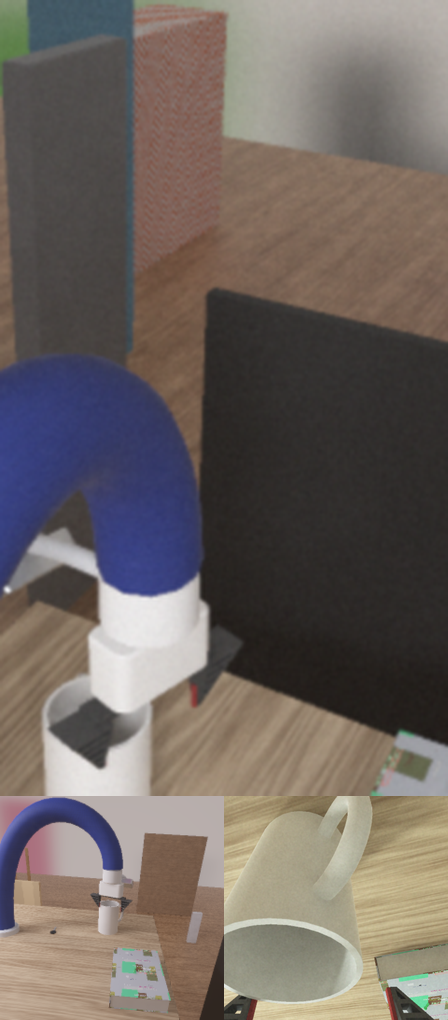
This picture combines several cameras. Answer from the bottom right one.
depth at the bolt at (426,1006) - 31 centimeters.
the book at (435,977) observed depth - 25 centimeters.
far object the mug at (296,902) vs point (443,809) - Point (443,809).
nearer to lens (point (366,886) / point (243,899)) - Point (243,899).
camera depth of point (396,907) - 22 centimeters.
foreground pick, point (356,810) vs point (413,841) - Point (356,810).
